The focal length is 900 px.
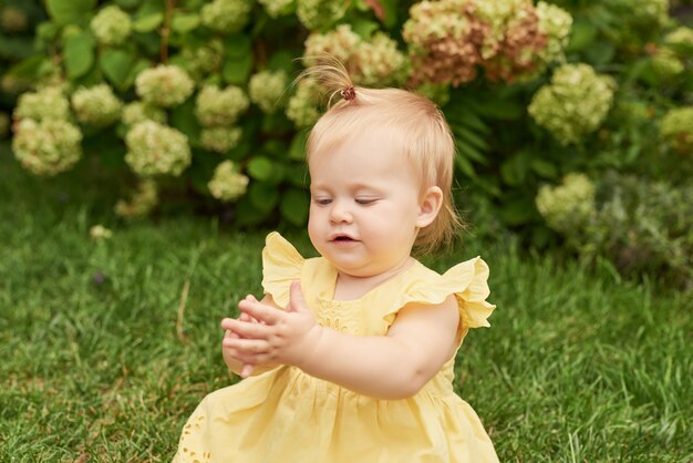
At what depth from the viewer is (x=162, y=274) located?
325 cm

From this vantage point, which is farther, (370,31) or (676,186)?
(676,186)

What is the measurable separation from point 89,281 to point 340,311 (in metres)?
1.65

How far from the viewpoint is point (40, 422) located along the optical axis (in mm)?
2271

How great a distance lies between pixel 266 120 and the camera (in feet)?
12.6

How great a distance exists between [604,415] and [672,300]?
1045mm

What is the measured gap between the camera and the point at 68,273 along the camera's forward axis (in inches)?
132

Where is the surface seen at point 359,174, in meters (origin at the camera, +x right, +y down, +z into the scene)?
(0.02, -0.11, 1.71)

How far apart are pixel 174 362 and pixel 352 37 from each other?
1.30 metres

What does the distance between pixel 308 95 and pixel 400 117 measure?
170 centimetres

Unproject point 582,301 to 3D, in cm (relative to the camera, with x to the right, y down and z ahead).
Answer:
(82, 24, 313)

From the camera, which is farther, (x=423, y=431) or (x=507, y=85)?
(x=507, y=85)

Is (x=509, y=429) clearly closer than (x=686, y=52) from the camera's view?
Yes

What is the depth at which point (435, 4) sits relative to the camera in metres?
3.09

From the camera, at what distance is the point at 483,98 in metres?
3.64

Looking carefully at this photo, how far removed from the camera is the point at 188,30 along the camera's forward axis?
379cm

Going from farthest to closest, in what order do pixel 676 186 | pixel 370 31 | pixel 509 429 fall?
pixel 676 186
pixel 370 31
pixel 509 429

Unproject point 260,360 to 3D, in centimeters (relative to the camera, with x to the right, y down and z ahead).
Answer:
(-15, 22, 152)

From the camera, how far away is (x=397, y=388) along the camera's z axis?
161cm

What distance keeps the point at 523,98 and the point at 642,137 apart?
0.58 metres

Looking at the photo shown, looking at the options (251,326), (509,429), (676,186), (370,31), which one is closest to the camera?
(251,326)

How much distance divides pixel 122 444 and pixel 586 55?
253 cm

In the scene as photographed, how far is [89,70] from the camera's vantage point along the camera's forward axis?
405 cm
